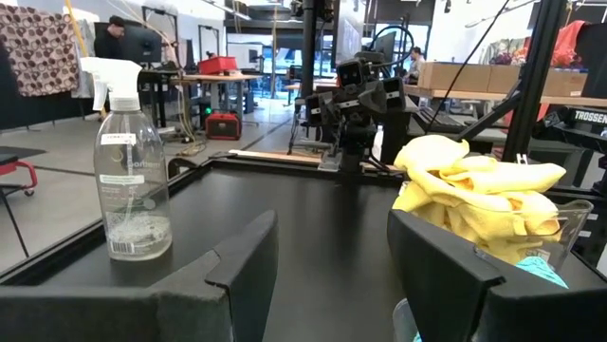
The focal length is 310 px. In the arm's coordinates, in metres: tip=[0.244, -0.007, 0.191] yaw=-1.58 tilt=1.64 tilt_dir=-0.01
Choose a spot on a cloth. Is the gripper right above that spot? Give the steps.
Cloth: pixel (472, 194)
Going straight down, the gripper lands: below the picture
Error right in the picture ≈ 0.204 m
Error up in the picture ≈ 0.262 m
Picture right, in the arm's axes = (cos(yaw), sin(yaw)) = (cos(-1.58), sin(-1.58)) = (-0.009, -1.000)
Picture up, in the arm's axes = (-sin(yaw), cos(yaw)) = (1.000, -0.009)
Move = error right × picture right + error up × picture up = 0.204 × (-0.009, -1.000) + 0.262 × (1.000, -0.009) = (0.260, -0.206) m
Goal = tip + move = (0.244, -0.007) + (0.260, -0.206) = (0.504, -0.213) m
Distance to move = √(0.260² + (-0.206)²) = 0.332 m
Lined up (within 0.02 m)? 0.332 ≥ 0.02, so no
